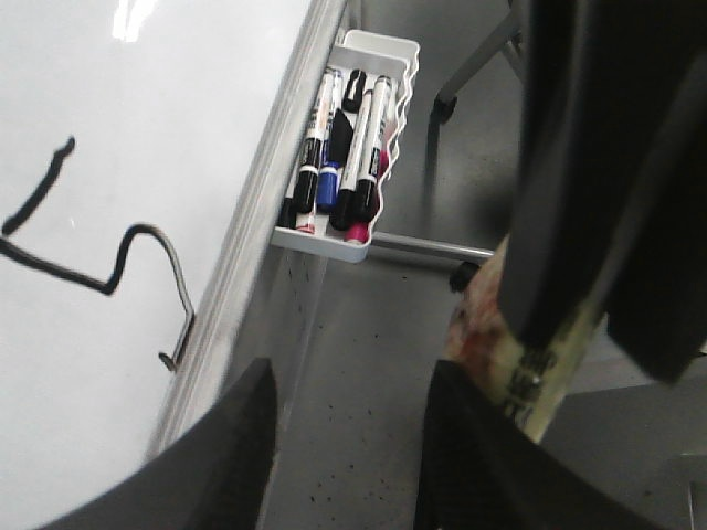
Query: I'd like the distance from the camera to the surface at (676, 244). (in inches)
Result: It's roughly 3.4 inches from the lens.
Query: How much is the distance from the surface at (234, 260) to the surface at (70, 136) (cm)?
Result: ~7.6 centimetres
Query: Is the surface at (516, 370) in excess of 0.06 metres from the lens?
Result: yes
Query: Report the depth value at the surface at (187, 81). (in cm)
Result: Roughly 23.3 centimetres.
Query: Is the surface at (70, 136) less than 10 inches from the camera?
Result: yes
